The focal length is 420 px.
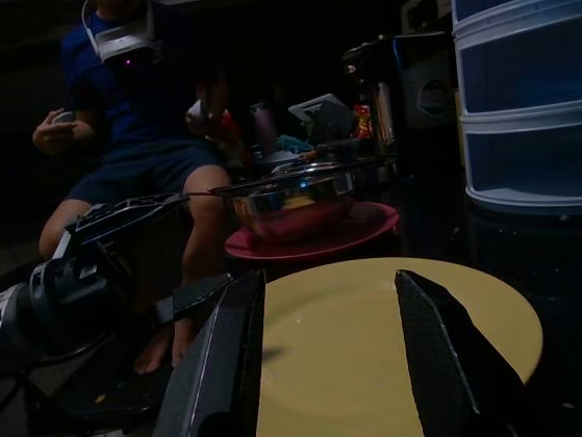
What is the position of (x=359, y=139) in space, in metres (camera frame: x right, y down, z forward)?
(0.156, -0.181, 0.957)

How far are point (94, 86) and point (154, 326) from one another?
1.050 m

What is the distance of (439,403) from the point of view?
0.257 feet

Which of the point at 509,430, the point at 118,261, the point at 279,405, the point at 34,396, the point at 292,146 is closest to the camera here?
the point at 509,430

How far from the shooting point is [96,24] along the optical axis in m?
1.123

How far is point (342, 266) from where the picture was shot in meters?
0.370

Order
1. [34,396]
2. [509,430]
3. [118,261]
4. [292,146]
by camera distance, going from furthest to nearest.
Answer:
[292,146]
[34,396]
[118,261]
[509,430]

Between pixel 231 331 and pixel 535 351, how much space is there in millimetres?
187

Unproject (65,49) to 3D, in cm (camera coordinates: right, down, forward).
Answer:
(-61.3, -46.0, 115.3)

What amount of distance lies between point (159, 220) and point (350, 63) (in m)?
0.594

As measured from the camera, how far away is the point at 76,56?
114.9 centimetres

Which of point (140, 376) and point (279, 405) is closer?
point (279, 405)

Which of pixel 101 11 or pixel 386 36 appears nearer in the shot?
pixel 386 36

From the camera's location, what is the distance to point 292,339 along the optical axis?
0.965 feet

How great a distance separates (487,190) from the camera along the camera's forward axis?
53.5cm

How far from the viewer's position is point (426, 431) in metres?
0.084

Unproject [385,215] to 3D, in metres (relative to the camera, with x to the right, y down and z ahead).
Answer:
(0.117, -0.004, 0.519)

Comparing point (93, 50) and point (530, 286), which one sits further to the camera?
point (93, 50)

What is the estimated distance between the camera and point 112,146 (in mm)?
1197

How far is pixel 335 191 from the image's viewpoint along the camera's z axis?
1.558 feet

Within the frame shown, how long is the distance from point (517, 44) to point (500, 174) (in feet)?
0.487

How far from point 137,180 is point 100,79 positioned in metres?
0.295

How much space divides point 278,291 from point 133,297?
0.373ft
